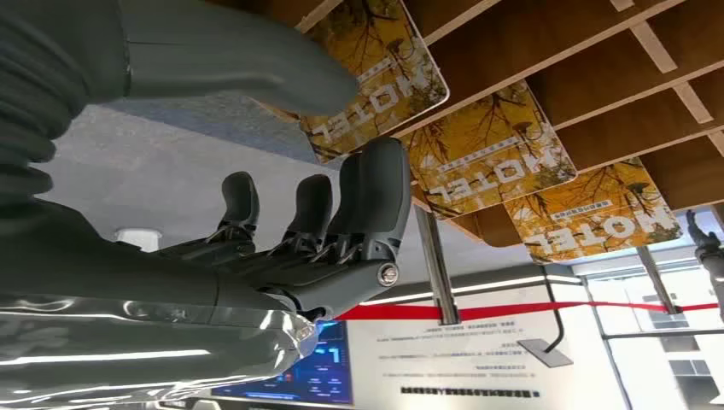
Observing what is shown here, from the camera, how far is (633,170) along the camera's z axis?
5.20 inches

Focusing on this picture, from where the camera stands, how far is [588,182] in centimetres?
14.0

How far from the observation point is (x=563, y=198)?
0.144 metres

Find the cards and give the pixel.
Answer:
(487,154)

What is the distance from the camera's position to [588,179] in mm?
139

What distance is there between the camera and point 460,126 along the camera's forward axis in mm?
132

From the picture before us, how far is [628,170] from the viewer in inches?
5.23

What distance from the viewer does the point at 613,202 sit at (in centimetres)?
13.6
